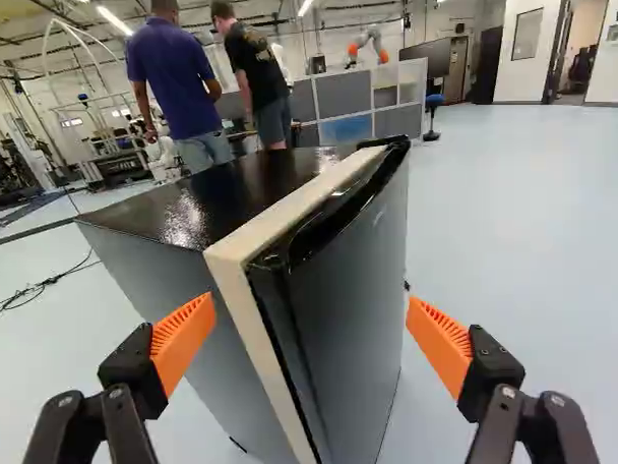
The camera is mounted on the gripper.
**Question:** What distance separates the white wall at [532, 84] from the camera in feet? Return JSON.
**Answer:** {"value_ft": 18.5}

**Question:** What depth would a depth sensor at the camera report for the open doorway at [580, 48] in feet? Return JSON.
**Answer:** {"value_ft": 15.7}

**Question:** From this vantage point, how far off is point [512, 189] in feet? Return JSON.
**Answer:** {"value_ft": 6.7}

**Question:** I need to know: is point [301, 215] over 0.4 feet from the camera? Return JSON.
**Answer:** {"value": true}

